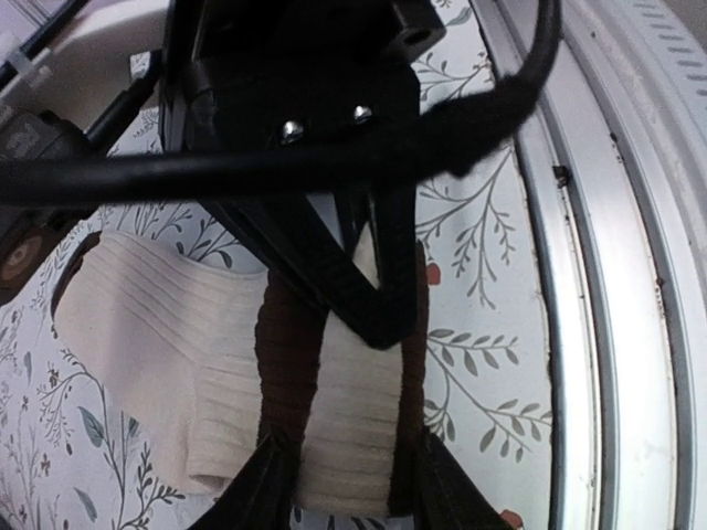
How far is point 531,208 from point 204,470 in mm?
146

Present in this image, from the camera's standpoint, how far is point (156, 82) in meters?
0.090

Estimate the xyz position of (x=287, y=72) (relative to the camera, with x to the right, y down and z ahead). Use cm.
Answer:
(-1.5, -4.6, 8.4)

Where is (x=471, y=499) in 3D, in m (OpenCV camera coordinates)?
(0.023, 0.047, 0.060)

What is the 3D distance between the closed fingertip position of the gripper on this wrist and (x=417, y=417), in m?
0.022

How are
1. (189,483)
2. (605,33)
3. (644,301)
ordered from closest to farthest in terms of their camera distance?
(644,301), (189,483), (605,33)

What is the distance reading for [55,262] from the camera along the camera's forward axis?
0.227 meters

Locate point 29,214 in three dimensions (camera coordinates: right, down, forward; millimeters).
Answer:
(-73, -10, 64)

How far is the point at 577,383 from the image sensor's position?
100 millimetres

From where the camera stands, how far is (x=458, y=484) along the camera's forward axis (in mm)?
66

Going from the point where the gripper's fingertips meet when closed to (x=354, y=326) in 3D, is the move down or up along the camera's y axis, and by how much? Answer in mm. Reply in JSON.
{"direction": "up", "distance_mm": 34}

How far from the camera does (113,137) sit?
0.268 feet

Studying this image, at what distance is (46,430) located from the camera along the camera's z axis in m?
0.168

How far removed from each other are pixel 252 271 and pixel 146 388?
2.80 inches

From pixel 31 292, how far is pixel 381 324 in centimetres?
29.4

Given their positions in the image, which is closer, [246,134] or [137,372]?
[246,134]

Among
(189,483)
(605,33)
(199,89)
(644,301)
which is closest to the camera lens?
(199,89)

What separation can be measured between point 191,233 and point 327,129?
0.118 m

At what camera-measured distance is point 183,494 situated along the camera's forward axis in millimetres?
126

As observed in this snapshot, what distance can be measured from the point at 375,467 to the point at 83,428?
0.564 feet

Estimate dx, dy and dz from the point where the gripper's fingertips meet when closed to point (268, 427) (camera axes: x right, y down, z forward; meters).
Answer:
(-0.024, -0.003, 0.007)

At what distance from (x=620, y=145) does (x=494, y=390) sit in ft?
0.363

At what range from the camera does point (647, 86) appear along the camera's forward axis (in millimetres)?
124

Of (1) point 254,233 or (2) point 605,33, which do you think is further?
(2) point 605,33

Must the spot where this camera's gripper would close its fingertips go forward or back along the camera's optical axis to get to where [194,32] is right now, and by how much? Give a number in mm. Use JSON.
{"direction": "back", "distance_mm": 25}

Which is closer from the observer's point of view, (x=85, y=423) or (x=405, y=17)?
(x=405, y=17)

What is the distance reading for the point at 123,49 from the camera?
73 mm
